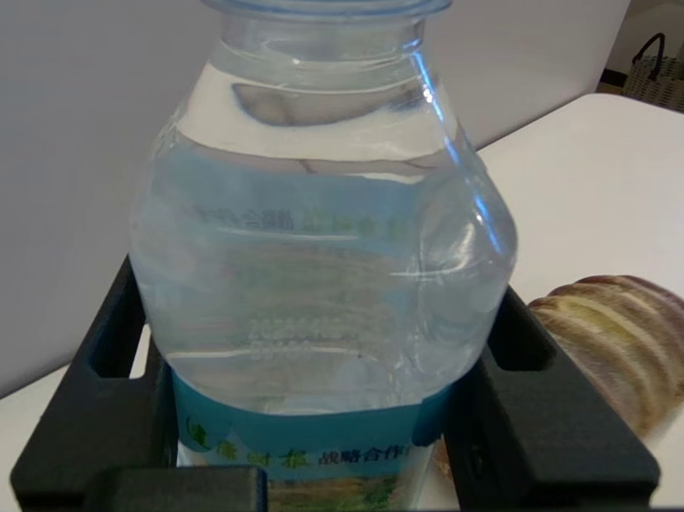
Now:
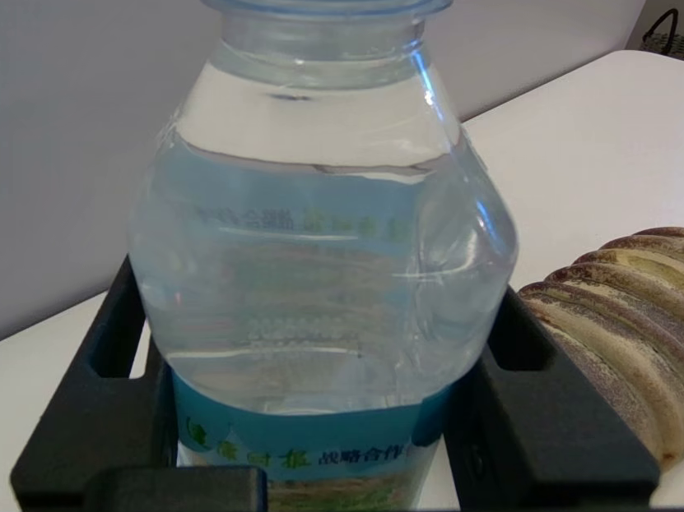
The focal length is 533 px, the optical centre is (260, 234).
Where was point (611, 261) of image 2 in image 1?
[553, 307]
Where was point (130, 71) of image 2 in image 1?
[145, 158]
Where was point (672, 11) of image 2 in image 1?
[659, 36]
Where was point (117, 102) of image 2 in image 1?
[134, 183]
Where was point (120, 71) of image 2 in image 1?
[137, 159]
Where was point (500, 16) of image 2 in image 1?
[470, 78]
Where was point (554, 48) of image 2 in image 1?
[525, 98]
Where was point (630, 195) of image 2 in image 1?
[589, 237]
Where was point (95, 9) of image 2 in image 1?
[117, 115]
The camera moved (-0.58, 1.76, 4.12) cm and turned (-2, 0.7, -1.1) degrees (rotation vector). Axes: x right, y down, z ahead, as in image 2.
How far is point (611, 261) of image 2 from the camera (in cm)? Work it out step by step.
Same point in image 1: (553, 307)
Lens distortion: small
Without the rotation = (553, 307) rotated by (2, -0.7, 1.1) degrees = (542, 293)
Shift in x = 542 - 611 = -69 px
Pixels from centre = 542 - 260 = 282 px
Depth = (focal length · move right - pixels from centre · move ahead) / shift = (533 · (-0.58) - 282 · 4.12) / (-69) = (-309.14 - 1161.84) / (-69) = -1470.98 / (-69) = 21.3 cm
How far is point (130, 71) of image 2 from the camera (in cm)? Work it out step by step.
Same point in image 1: (145, 158)
Lens distortion: small
Without the rotation = (145, 158) rotated by (2, -0.7, 1.1) degrees = (139, 136)
Shift in y = 136 - 71 = 65 px
Pixels from centre = 136 - 234 = -98 px
Depth = (focal length · move down - pixels from centre · move ahead) / shift = (533 · 1.76 - (-98) · 4.12) / 65 = (938.08 - (-403.76)) / 65 = 1341.84 / 65 = 20.6 cm
